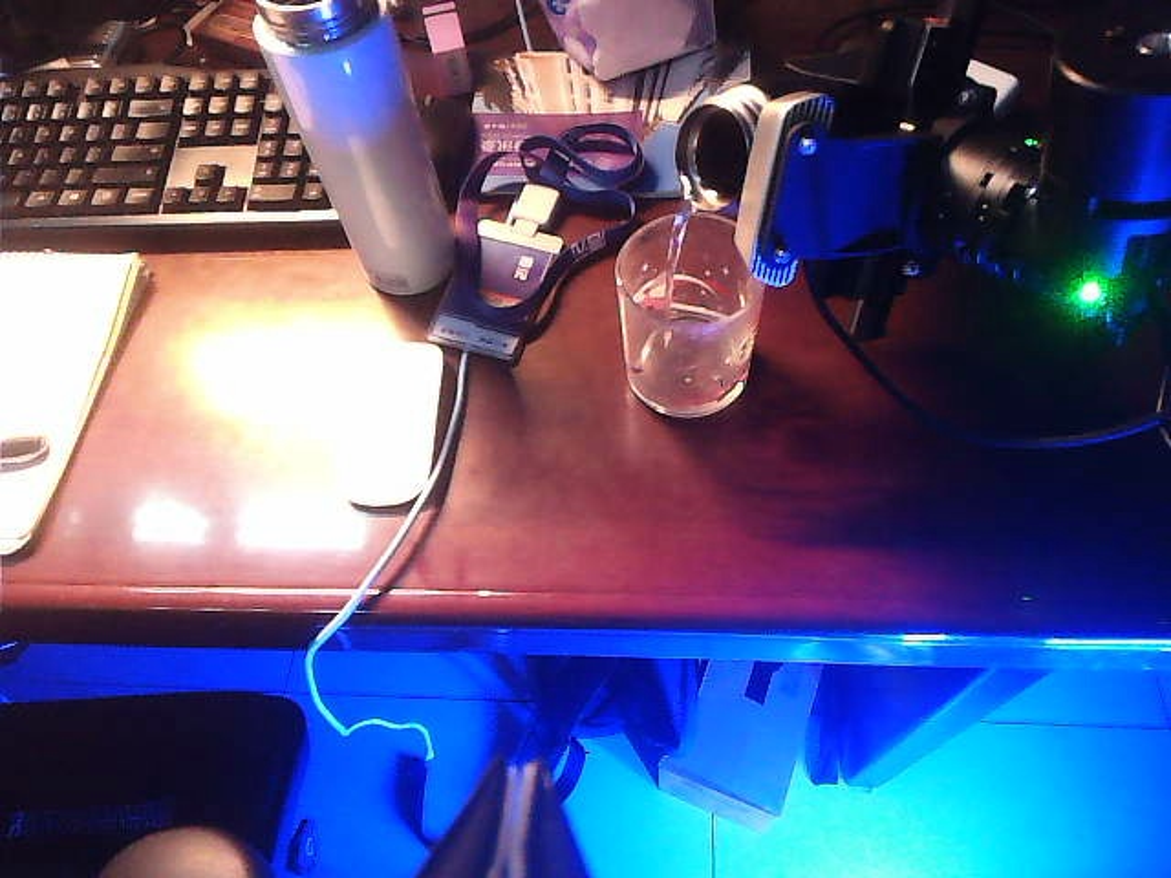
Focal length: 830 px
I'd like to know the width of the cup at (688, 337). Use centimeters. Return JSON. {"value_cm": 7.5}
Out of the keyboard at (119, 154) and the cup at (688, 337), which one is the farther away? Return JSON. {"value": "keyboard"}
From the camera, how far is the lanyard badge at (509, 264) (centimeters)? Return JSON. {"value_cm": 55.3}
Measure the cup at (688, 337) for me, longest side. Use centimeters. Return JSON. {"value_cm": 11.4}
